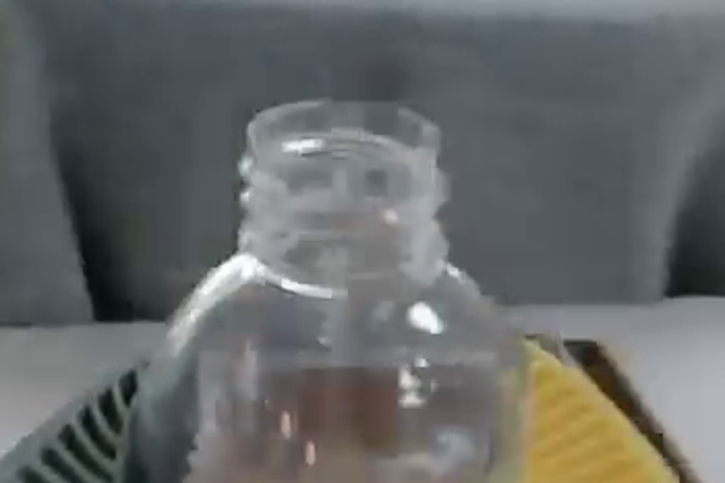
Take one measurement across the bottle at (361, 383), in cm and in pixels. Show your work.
Real size ≈ 4.1 cm
Opposite edges: (143, 383), (523, 383)
Apparent size = 523 - 143 = 380 px
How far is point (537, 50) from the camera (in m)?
0.446
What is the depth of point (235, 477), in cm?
9.2
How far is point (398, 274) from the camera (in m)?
0.094
